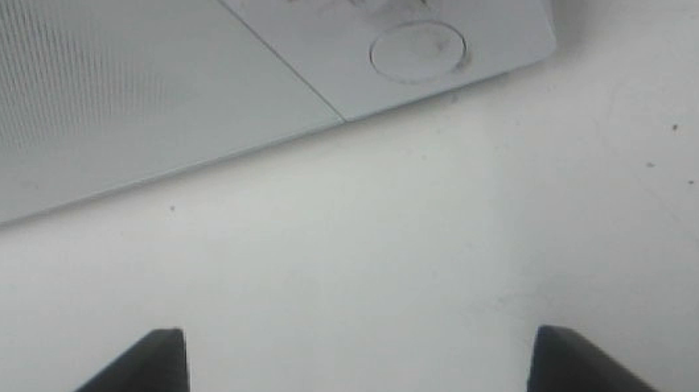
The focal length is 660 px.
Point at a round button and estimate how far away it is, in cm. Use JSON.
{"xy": [418, 52], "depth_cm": 24.7}
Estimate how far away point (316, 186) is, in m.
0.307
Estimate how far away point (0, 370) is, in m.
0.354
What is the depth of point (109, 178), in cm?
33.7
